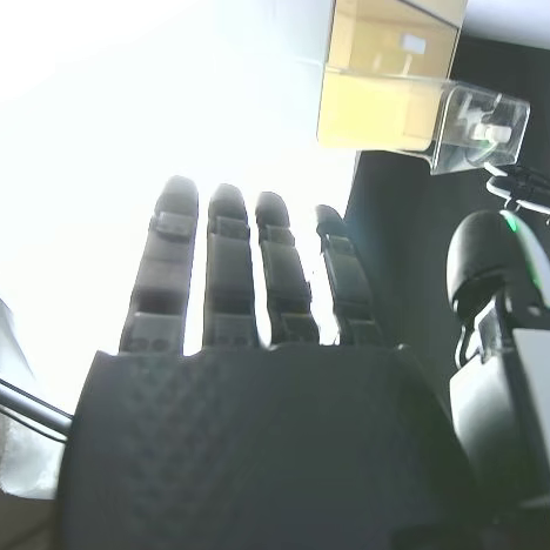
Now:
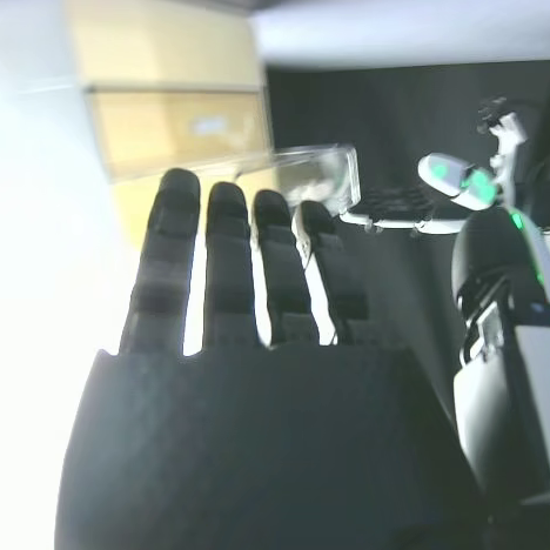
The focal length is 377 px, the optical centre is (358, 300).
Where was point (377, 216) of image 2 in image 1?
[519, 195]
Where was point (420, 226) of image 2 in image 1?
out of view
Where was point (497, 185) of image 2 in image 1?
out of view
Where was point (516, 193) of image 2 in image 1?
out of view
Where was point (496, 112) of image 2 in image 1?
out of view
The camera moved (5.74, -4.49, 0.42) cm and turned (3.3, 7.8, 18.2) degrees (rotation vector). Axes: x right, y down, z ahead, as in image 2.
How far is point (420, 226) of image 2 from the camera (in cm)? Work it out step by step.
In image 1: out of view, so can't triangulate
Estimated depth ≈ 47.5 cm
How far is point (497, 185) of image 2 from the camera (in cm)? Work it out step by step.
In image 1: out of view, so can't triangulate
Estimated depth ≈ 48.0 cm
